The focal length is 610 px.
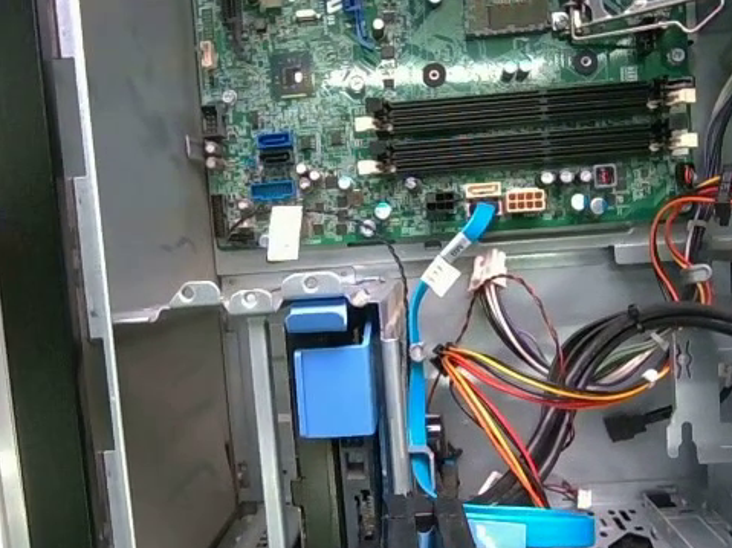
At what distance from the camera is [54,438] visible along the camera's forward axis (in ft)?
0.55

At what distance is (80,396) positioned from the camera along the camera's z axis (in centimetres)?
16.7

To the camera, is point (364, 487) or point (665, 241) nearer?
point (364, 487)

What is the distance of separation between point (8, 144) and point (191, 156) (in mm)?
142

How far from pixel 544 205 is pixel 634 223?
5.2 centimetres

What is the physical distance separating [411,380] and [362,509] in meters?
0.08

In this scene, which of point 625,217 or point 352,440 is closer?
point 352,440

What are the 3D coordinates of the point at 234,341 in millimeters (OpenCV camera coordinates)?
(-73, 38, 338)

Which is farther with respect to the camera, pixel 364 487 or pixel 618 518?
pixel 618 518

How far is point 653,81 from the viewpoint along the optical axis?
0.29m

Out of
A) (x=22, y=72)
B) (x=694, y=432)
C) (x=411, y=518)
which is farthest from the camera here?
(x=694, y=432)

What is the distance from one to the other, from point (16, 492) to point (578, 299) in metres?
0.34

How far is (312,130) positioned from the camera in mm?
314

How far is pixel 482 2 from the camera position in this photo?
0.993ft

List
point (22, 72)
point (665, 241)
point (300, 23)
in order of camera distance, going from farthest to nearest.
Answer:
point (300, 23) → point (665, 241) → point (22, 72)

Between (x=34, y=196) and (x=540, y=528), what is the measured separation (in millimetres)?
164

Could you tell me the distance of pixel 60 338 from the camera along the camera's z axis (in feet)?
0.54

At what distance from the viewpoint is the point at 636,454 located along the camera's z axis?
0.32 m

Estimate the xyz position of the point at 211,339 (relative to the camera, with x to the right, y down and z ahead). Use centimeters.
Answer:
(-8.1, 3.5, 32.0)

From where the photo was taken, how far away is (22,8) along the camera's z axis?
0.16 metres

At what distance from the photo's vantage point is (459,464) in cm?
32.8

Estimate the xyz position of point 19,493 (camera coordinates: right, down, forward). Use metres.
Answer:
(-0.206, 0.131, 0.360)

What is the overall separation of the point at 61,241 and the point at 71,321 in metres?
0.02
